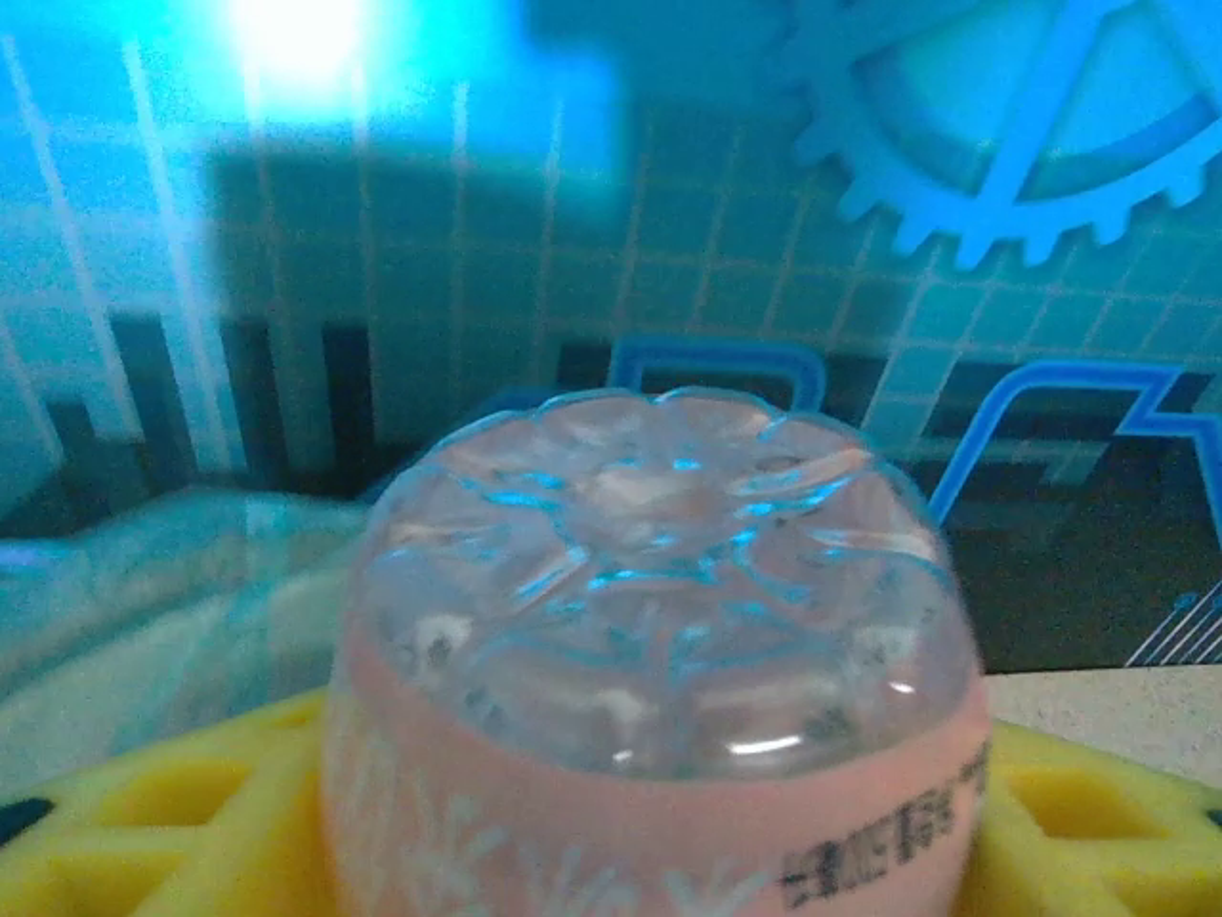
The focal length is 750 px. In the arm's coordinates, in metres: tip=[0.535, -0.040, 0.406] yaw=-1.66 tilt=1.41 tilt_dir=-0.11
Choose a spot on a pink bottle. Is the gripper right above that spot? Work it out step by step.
Pink bottle: pixel (659, 669)
Where the gripper would land: (621, 730)
Offset right in the picture ≈ -0.001 m
Offset up in the picture ≈ -0.013 m, ignoring height (the point only appears above the landing spot because of the viewpoint)
Picture right, in the arm's axes = (cos(yaw), sin(yaw)) = (cos(-1.66), sin(-1.66)) = (-0.089, -0.996)
Picture up, in the arm's axes = (-sin(yaw), cos(yaw)) = (0.996, -0.089)
Move = offset right * picture right + offset up * picture up = -0.001 * (-0.089, -0.996) + (-0.013) * (0.996, -0.089) = (-0.013, 0.002) m
Target = tip + move = (0.535, -0.040) + (-0.013, 0.002) = (0.522, -0.038) m
Distance to move = sqrt((-0.013)^2 + 0.002^2) = 0.013 m
Lined up (within 0.02 m)? 0.013 < 0.02, so yes
